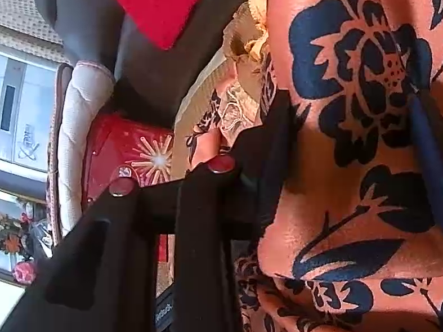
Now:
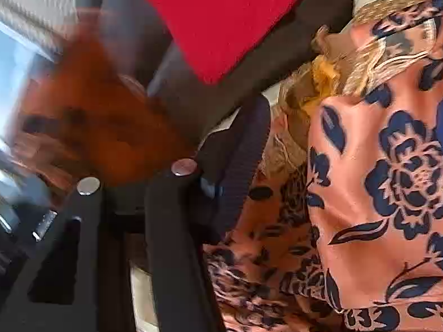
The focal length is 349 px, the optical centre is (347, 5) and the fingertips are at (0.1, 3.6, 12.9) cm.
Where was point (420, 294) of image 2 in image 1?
[388, 264]
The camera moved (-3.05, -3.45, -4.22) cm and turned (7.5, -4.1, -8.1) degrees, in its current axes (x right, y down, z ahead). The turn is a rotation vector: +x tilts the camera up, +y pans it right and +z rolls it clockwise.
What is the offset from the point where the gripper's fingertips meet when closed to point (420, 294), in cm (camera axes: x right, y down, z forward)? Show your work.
Same point in image 1: (388, 264)
Lens distortion: too large to triangulate
Depth by eye: about 13.5 cm
Right of the camera: about 3.9 cm
Down from the camera: about 15.4 cm
Offset = (right, down, depth) - fingertips = (3.9, 15.4, 13.5) - (0.1, 3.6, 12.9) = (3.8, 11.8, 0.6) cm
Between the fingers? no
